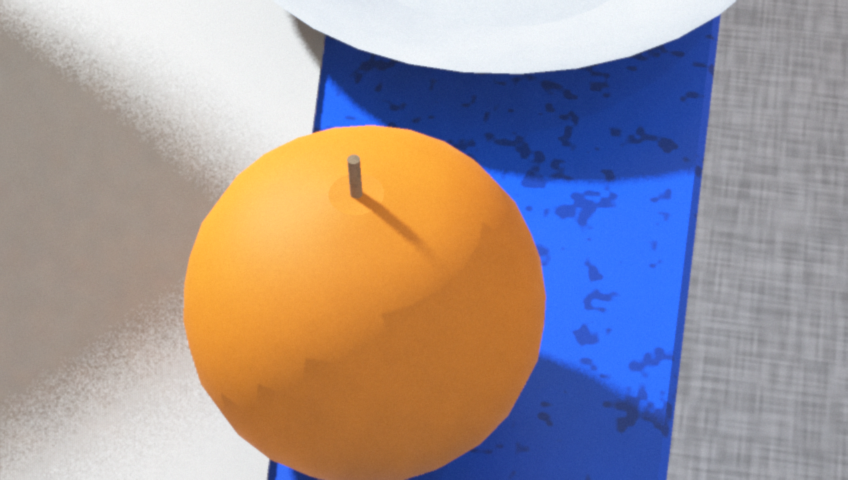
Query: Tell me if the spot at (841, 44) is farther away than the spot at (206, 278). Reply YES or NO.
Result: YES
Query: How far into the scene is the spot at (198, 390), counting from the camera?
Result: about 400 millimetres
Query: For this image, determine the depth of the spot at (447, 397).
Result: about 341 millimetres
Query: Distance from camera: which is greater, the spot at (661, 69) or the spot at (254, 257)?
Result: the spot at (661, 69)
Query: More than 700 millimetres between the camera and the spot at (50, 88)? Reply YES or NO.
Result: NO
